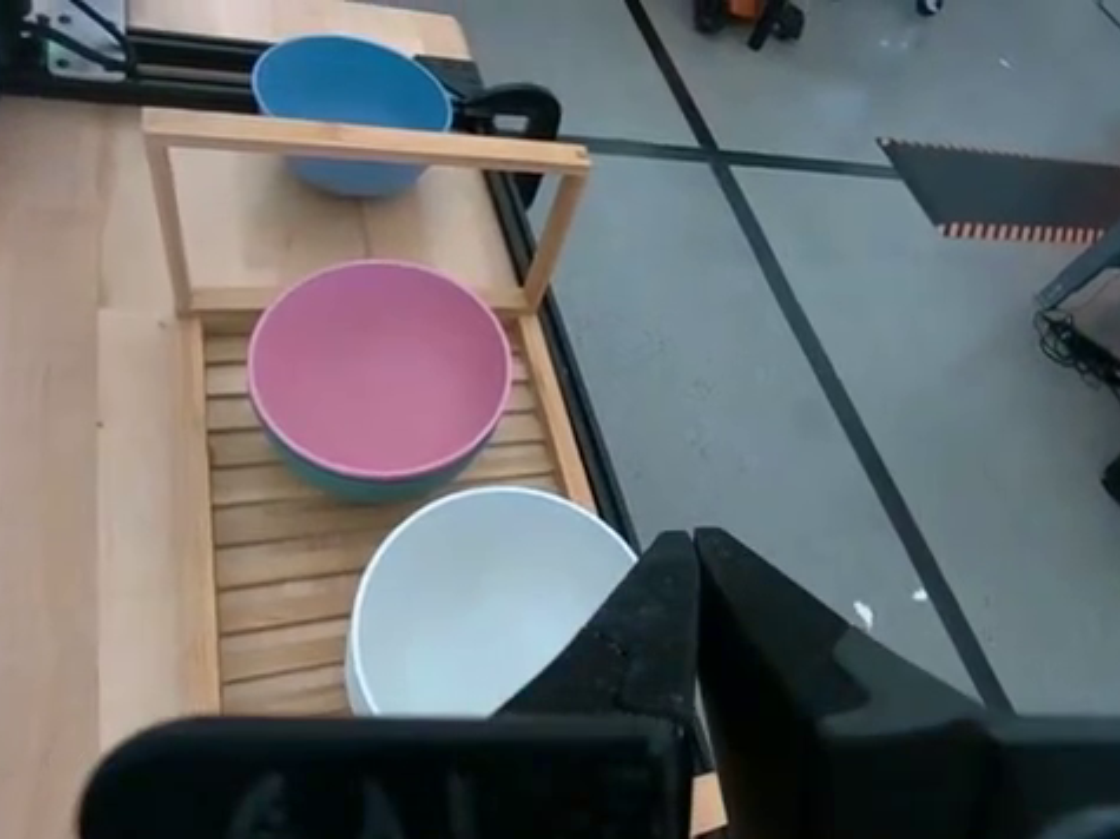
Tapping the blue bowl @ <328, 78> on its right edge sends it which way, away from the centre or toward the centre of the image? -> away from the centre
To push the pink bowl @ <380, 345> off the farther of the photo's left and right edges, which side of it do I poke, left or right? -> left
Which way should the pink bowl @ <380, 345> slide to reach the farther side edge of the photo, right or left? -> right
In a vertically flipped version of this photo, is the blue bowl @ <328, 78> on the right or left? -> left
